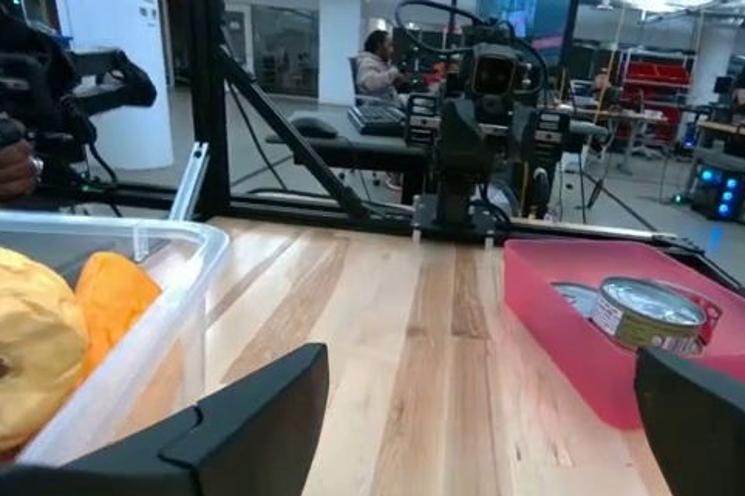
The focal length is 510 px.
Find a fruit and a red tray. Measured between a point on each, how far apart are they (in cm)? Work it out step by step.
Fruit: at (13, 329), depth: about 15.2 cm
Red tray: at (563, 331), depth: about 43.6 cm
Offset in the image plane: about 24.1 cm
Depth offset = 43.6 - 15.2 = 28.4 cm
Straight-line distance = sqrt(offset in the image plane^2 + depth offset^2) = sqrt(24.1^2 + 28.4^2) = 37.2 cm
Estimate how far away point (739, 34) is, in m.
4.49
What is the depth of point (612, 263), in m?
0.60
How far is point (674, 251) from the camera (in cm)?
74.8
